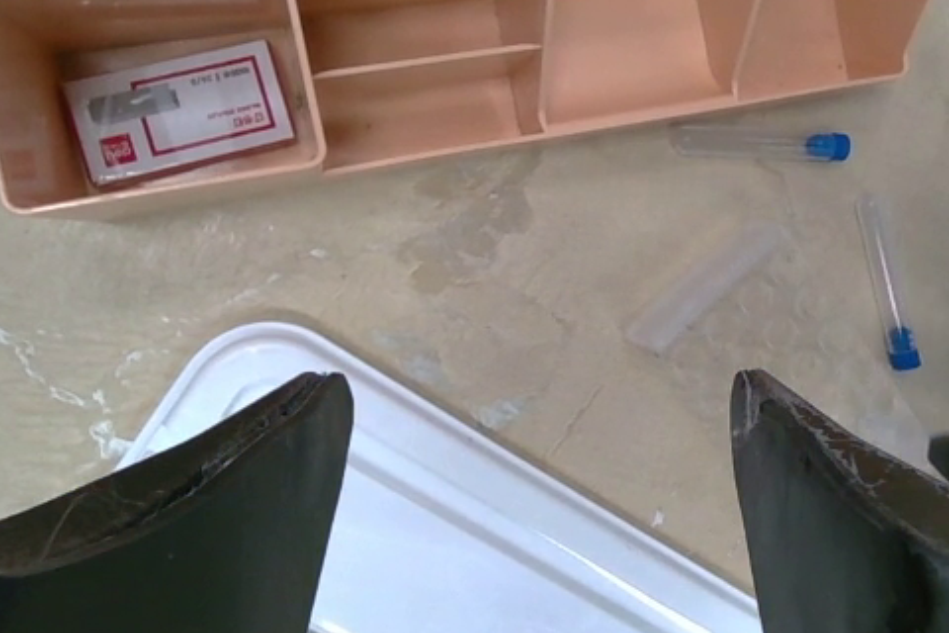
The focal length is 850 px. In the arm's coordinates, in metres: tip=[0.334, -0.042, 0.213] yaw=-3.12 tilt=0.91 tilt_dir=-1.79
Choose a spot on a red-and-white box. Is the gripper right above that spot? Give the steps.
Red-and-white box: pixel (182, 111)
Going straight down, the gripper lands at: (411, 329)
Offset right in the image ≈ -0.082 m
Offset up in the image ≈ 0.079 m
Image right, in the arm's axes = (cos(yaw), sin(yaw)) = (cos(-3.12), sin(-3.12)) = (-1.000, -0.022)
Image up, in the arm's axes = (-sin(yaw), cos(yaw)) = (0.022, -1.000)
Move = offset right × image right + offset up × image up = -0.082 × (-1.000, -0.022) + 0.079 × (0.022, -1.000) = (0.084, -0.077) m
Goal = tip + move = (0.334, -0.042) + (0.084, -0.077) = (0.418, -0.119) m
Distance to move = √(0.084² + (-0.077)²) = 0.114 m
Lined up (within 0.02 m)? 0.114 ≥ 0.02, so no
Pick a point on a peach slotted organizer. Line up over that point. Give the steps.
Peach slotted organizer: pixel (473, 22)
Going straight down, the gripper lands at: (411, 329)
Offset right in the image ≈ 0.021 m
Offset up in the image ≈ 0.122 m
Image right, in the arm's axes = (cos(yaw), sin(yaw)) = (cos(-3.12), sin(-3.12)) = (-1.000, -0.022)
Image up, in the arm's axes = (-sin(yaw), cos(yaw)) = (0.022, -1.000)
Move = offset right × image right + offset up × image up = 0.021 × (-1.000, -0.022) + 0.122 × (0.022, -1.000) = (-0.018, -0.122) m
Goal = tip + move = (0.334, -0.042) + (-0.018, -0.122) = (0.316, -0.164) m
Distance to move = √((-0.018)² + (-0.122)²) = 0.123 m
Lined up before the move (within 0.02 m)? 0.123 ≥ 0.02, so no
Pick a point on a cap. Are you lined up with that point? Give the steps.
Cap: pixel (904, 349)
Going straight down, the gripper lands at: (411, 329)
Offset right in the image ≈ 0.228 m
Offset up in the image ≈ -0.011 m
Image right, in the arm's axes = (cos(yaw), sin(yaw)) = (cos(-3.12), sin(-3.12)) = (-1.000, -0.022)
Image up, in the arm's axes = (-sin(yaw), cos(yaw)) = (0.022, -1.000)
Move = offset right × image right + offset up × image up = 0.228 × (-1.000, -0.022) + (-0.011) × (0.022, -1.000) = (-0.228, 0.006) m
Goal = tip + move = (0.334, -0.042) + (-0.228, 0.006) = (0.106, -0.036) m
Distance to move = √((-0.228)² + 0.006²) = 0.228 m
Lined up (within 0.02 m)? 0.228 ≥ 0.02, so no
